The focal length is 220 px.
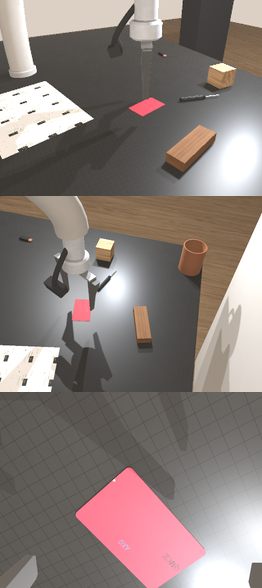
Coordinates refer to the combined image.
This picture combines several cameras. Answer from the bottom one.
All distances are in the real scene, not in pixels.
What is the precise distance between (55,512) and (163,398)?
0.107 metres

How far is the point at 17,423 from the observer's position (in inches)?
5.59

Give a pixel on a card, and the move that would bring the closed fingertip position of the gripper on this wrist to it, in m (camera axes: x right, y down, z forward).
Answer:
[140, 530], offset (0.001, -0.010, 0.050)

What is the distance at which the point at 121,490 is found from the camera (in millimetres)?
149

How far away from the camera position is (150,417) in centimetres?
13.7

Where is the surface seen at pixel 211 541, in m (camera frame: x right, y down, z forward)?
(0.058, 0.037, 0.157)

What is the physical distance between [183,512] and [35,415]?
118 mm

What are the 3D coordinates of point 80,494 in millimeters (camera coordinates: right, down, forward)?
(-36, 3, 153)

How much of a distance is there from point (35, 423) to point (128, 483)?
0.073 metres

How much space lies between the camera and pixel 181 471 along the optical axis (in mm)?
145

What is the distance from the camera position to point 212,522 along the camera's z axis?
153 mm

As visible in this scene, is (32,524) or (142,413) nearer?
(142,413)

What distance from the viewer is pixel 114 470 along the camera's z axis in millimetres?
147

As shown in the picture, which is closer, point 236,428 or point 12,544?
point 236,428

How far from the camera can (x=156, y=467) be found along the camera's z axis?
14.5cm

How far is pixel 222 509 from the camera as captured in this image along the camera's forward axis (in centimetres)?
15.0

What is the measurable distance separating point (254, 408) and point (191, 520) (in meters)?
0.082
